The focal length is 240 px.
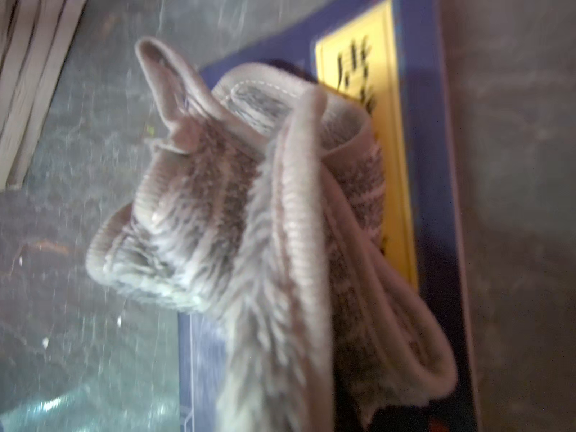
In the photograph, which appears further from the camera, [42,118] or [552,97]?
[42,118]

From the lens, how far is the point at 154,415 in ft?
0.51

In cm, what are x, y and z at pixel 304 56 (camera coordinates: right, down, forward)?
(0.8, -6.7, 10.9)

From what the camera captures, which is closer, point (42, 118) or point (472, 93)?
point (472, 93)

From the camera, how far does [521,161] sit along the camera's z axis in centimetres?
7.9

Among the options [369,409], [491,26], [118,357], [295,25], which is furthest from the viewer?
[118,357]

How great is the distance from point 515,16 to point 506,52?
1.2cm

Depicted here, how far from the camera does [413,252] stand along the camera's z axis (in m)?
0.09

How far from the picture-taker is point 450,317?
82 mm

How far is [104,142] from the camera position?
189 mm

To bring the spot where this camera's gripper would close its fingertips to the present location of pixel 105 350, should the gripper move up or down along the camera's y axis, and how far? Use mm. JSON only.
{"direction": "down", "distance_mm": 39}

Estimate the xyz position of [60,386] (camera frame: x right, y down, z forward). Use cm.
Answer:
(-17.9, 12.5, 20.3)

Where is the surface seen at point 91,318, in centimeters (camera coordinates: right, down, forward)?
(-14.5, 7.0, 18.8)

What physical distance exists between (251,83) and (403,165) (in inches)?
2.75

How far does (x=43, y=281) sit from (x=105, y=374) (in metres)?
0.11

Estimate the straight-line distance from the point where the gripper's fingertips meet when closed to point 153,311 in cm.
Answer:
11.0

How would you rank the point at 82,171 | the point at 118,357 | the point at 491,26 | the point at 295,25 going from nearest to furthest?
the point at 491,26 → the point at 295,25 → the point at 118,357 → the point at 82,171

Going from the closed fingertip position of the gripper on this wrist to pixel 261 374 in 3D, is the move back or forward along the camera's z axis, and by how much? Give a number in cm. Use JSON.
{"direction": "back", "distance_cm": 4.4}

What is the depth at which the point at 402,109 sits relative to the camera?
0.09 metres

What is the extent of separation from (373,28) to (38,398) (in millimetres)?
346

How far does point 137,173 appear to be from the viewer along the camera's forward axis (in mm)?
170

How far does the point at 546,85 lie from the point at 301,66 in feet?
0.29

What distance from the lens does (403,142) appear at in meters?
0.09

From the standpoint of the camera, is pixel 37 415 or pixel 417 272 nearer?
pixel 417 272

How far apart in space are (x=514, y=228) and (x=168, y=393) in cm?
19.0

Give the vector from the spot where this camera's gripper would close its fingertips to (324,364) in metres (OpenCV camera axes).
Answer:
(0.002, -0.020, -0.043)

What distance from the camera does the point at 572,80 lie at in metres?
0.07
